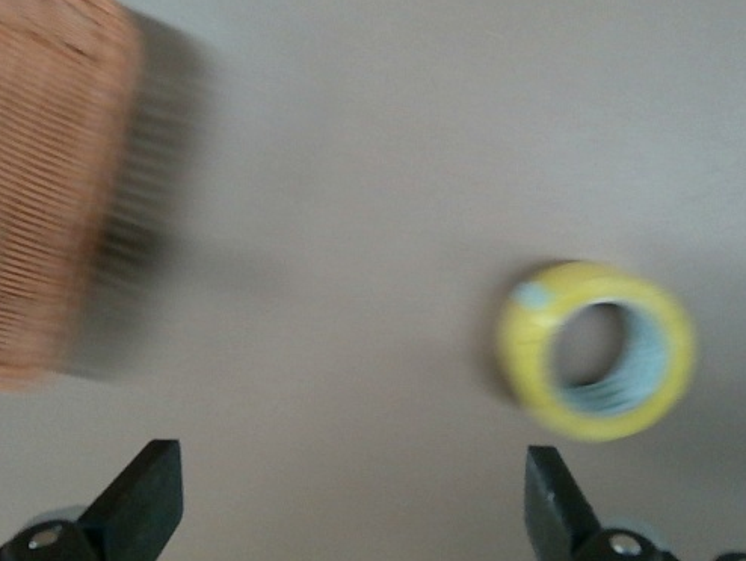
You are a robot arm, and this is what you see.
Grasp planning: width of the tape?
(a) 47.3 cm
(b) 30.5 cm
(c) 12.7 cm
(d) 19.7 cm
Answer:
c
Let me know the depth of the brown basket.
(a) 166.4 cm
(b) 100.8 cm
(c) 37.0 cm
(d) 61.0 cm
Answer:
c
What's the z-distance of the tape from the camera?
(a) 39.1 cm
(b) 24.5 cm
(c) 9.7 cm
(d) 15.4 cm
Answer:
a
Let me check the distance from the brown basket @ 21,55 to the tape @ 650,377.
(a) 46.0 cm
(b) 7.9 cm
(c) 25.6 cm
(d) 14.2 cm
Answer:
a
